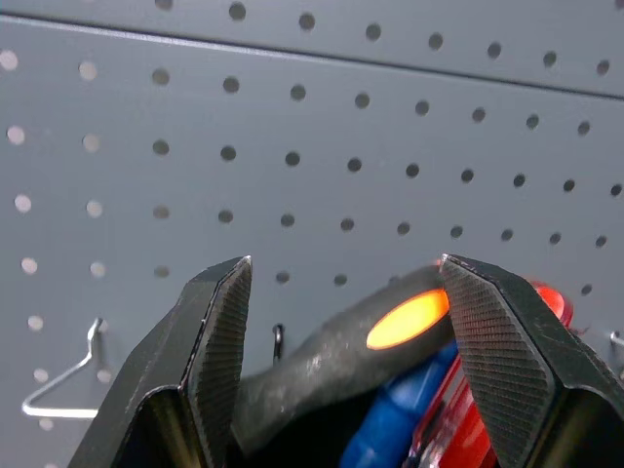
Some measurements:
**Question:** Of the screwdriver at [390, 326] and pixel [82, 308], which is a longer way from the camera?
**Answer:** pixel [82, 308]

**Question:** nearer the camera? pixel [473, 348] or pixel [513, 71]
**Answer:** pixel [473, 348]

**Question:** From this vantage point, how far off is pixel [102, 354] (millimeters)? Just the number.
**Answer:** 180

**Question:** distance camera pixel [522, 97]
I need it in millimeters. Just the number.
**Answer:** 173

